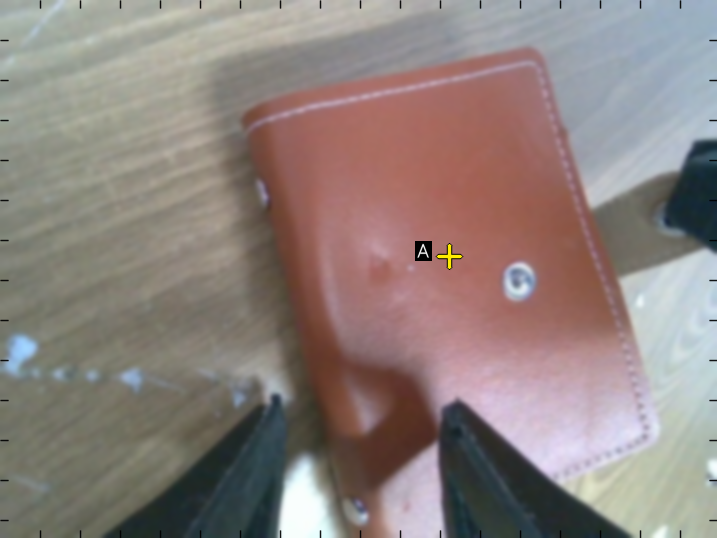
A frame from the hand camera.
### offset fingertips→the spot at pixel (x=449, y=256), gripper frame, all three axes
Go 2.0 cm to the right, 3.2 cm up and 2.0 cm forward.

